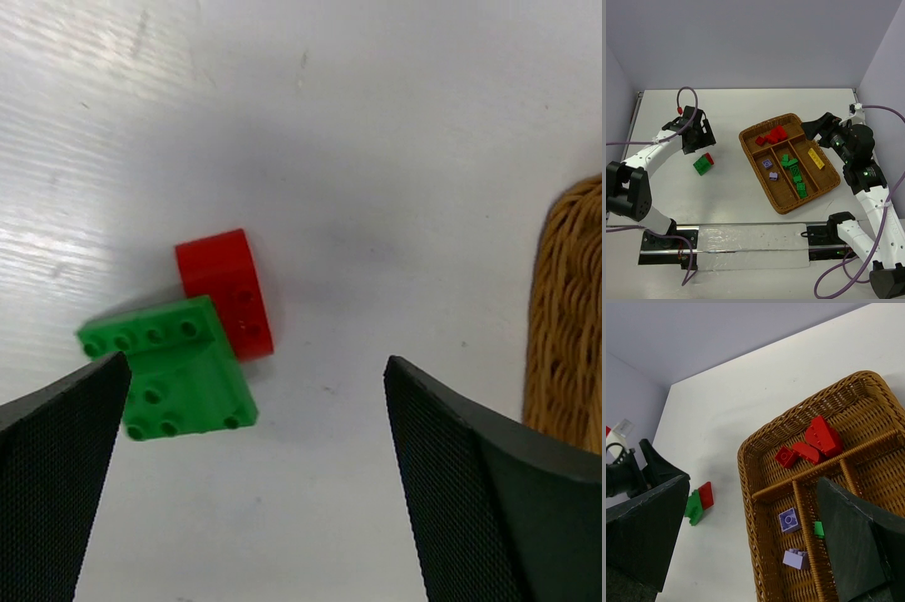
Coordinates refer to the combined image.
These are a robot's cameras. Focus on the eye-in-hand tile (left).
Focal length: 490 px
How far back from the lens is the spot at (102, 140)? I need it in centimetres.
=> 19.2 centimetres
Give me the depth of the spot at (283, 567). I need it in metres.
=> 0.296 metres
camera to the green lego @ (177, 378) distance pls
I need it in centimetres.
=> 19.2 centimetres
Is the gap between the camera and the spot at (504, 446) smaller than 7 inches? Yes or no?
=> yes
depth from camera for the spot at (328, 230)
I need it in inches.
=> 9.0 inches
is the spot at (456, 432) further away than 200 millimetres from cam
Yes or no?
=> no
